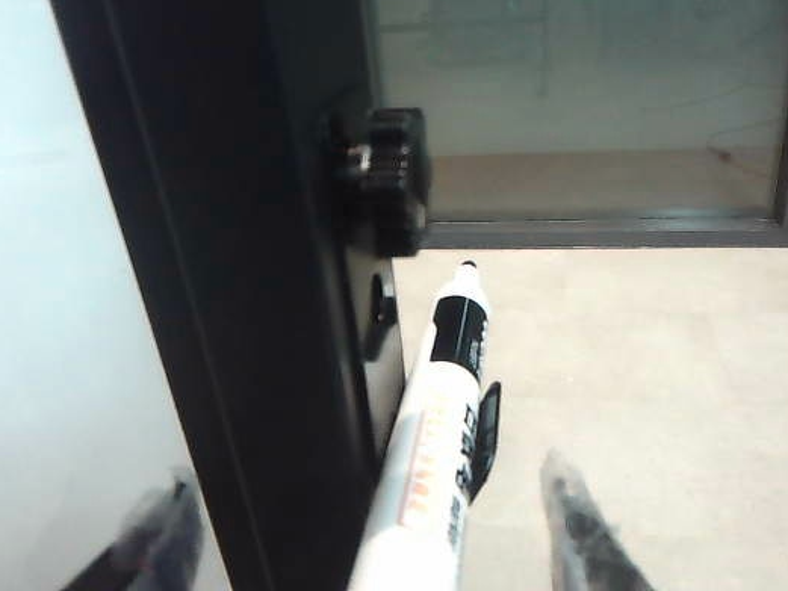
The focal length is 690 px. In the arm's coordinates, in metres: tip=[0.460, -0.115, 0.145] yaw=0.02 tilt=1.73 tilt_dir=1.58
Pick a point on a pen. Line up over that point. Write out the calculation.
Pen: at (436, 457)
Spot straight below the gripper: (376, 527)
Offset right in the image ≈ 0.008 m
Offset up in the image ≈ 0.014 m
Image right, in the arm's axes = (cos(yaw), sin(yaw)) = (cos(0.02), sin(0.02)) = (1.000, 0.020)
Image up, in the arm's axes = (-sin(yaw), cos(yaw)) = (-0.020, 1.000)
Move = offset right × image right + offset up × image up = 0.008 × (1.000, 0.020) + 0.014 × (-0.020, 1.000) = (0.008, 0.014) m
Goal = tip + move = (0.460, -0.115) + (0.008, 0.014) = (0.468, -0.101) m
Distance to move = √(0.008² + 0.014²) = 0.016 m
Lined up to begin with (within 0.02 m)? 0.016 < 0.02, so yes
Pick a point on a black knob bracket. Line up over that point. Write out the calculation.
Black knob bracket: at (384, 176)
Spot straight below the gripper: (376, 527)
Offset right in the image ≈ 0.003 m
Offset up in the image ≈ 0.017 m
Image right, in the arm's axes = (cos(yaw), sin(yaw)) = (cos(0.02), sin(0.02)) = (1.000, 0.020)
Image up, in the arm's axes = (-sin(yaw), cos(yaw)) = (-0.020, 1.000)
Move = offset right × image right + offset up × image up = 0.003 × (1.000, 0.020) + 0.017 × (-0.020, 1.000) = (0.003, 0.017) m
Goal = tip + move = (0.460, -0.115) + (0.003, 0.017) = (0.463, -0.098) m
Distance to move = √(0.003² + 0.017²) = 0.017 m
Lined up to begin with (within 0.02 m)? 0.017 < 0.02, so yes
